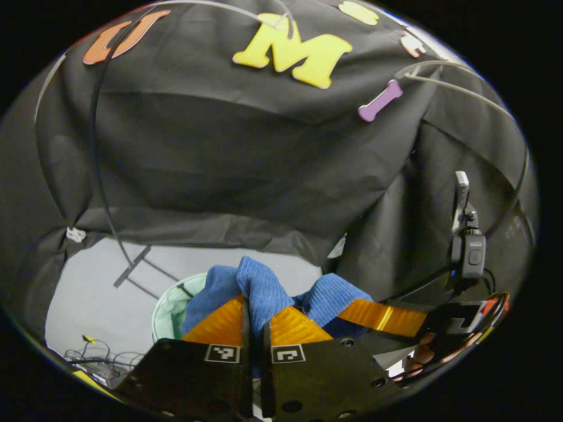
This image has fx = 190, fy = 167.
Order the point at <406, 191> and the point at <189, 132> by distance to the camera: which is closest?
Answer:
point at <189, 132>
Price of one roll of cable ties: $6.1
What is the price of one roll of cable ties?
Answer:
$6.1
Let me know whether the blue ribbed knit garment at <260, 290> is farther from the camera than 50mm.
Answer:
yes
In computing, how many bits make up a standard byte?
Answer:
Eight bits
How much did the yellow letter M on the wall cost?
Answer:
The photo can't tell
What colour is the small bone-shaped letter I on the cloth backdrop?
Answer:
Purple
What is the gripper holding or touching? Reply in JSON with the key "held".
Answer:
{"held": "blue fabric"}
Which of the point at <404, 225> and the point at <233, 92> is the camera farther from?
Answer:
point at <404, 225>
